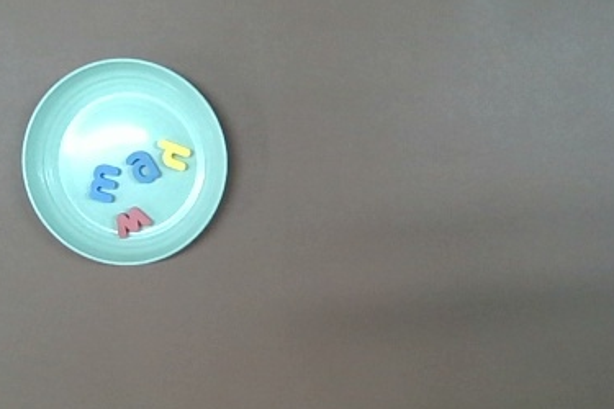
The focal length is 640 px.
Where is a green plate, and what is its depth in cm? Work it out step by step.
Position in the image: (125, 156)
Edges: (125, 59), (125, 264)
Apparent span = 264 − 59 = 205 px
Actual span ≈ 19.8 cm
Depth = focal length × actual span / apparent span = 640 × 19.8 / 205 = 61.8 cm
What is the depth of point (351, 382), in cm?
67.2
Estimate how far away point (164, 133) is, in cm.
63.2
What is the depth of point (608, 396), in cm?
67.1
